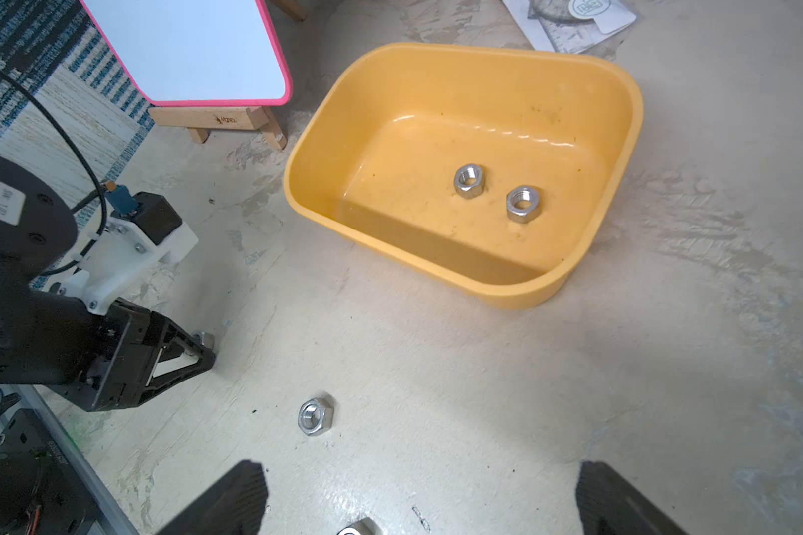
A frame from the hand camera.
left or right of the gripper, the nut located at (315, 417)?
left
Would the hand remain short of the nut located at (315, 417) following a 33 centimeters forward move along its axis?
no
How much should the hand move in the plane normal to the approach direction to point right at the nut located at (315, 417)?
left by 8.8 centimeters / down by 11.8 centimeters
